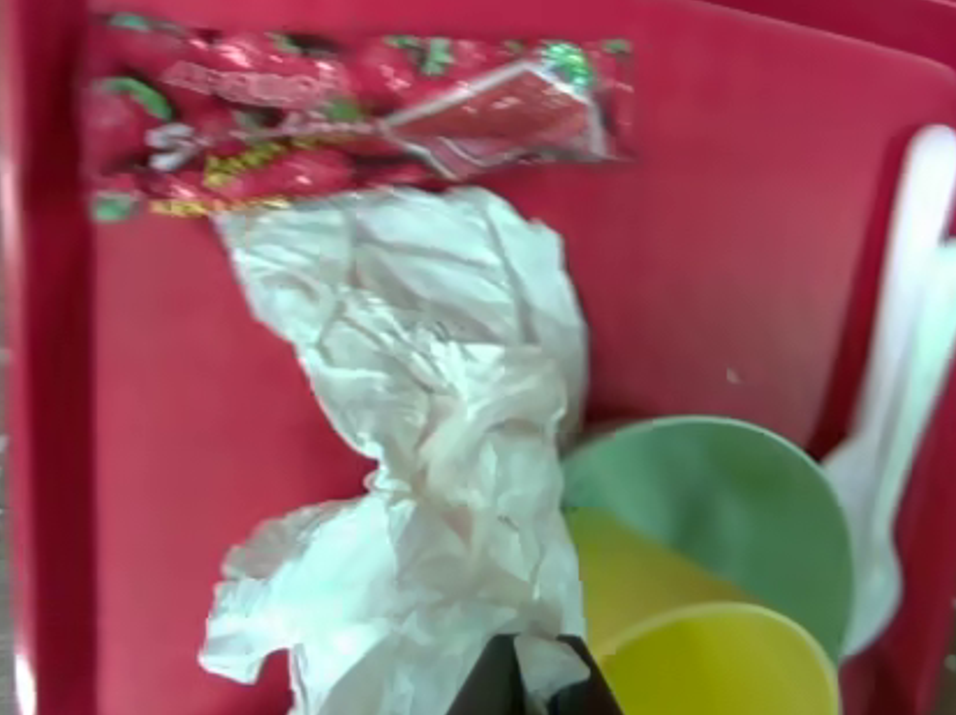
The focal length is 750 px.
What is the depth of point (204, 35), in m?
0.18
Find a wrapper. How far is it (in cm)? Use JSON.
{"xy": [334, 116], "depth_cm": 19.0}
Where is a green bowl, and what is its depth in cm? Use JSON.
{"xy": [730, 510], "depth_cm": 22.8}
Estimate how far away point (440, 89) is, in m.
0.20
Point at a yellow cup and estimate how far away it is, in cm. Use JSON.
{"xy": [730, 706], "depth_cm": 18.5}
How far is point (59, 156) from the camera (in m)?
0.17
